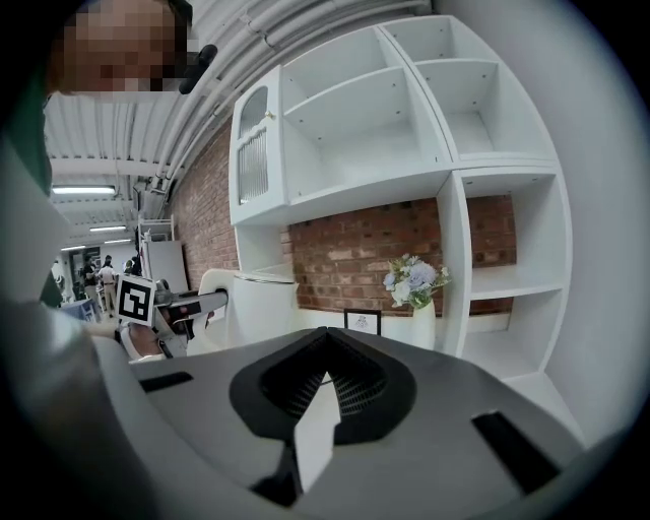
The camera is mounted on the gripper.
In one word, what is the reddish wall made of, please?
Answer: Brick
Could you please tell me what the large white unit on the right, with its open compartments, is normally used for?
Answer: It is normally used for storing and displaying things.
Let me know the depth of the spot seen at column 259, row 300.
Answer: about 26.3 cm
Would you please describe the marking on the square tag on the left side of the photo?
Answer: It has a blocky black and white pattern, like a machine-readable marker.
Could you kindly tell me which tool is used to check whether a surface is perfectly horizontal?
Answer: A spirit level
